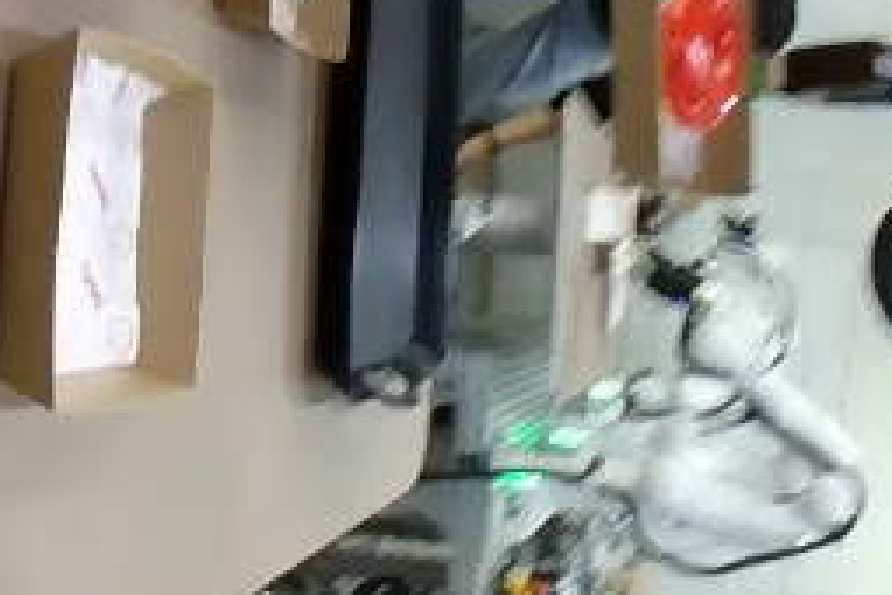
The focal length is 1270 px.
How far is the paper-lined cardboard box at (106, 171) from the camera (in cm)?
53.2
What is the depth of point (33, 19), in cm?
46.5
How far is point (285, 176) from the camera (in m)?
0.755
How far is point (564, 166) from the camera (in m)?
2.463
